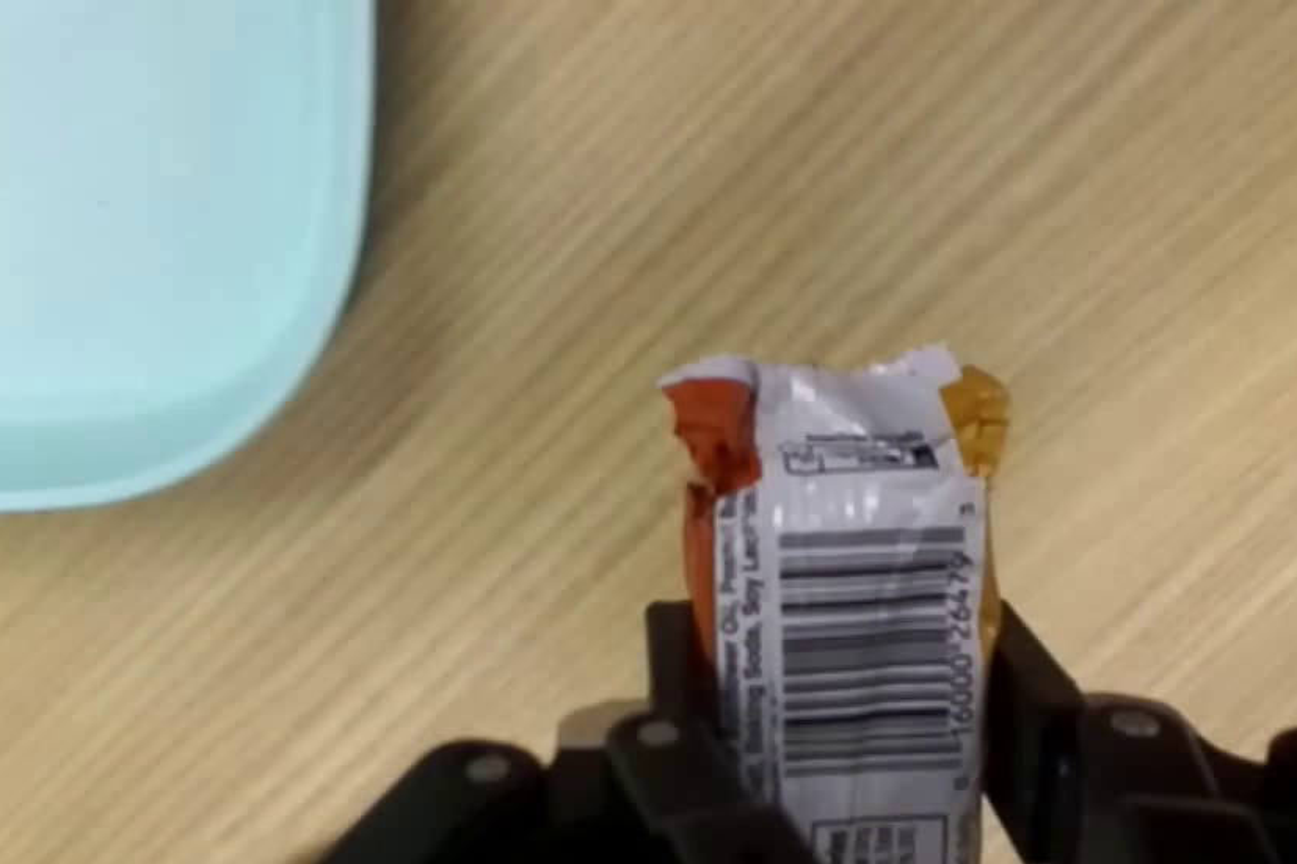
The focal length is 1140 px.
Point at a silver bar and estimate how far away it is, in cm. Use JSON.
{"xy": [863, 471], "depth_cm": 14.1}
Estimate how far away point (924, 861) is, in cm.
14.8
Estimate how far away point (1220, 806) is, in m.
0.102
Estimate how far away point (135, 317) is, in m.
0.236
